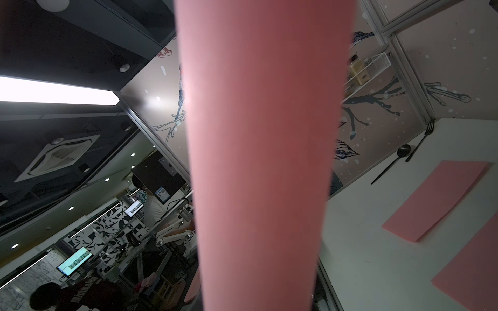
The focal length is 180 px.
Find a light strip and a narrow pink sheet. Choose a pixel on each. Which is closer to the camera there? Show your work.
Light strip: pixel (94, 97), depth ≈ 58.7 cm
Narrow pink sheet: pixel (450, 180), depth ≈ 51.1 cm
Depths: 51.1 < 58.7
Answer: narrow pink sheet
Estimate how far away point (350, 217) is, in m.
0.65
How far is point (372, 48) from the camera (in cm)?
74.0
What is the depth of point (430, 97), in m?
0.74
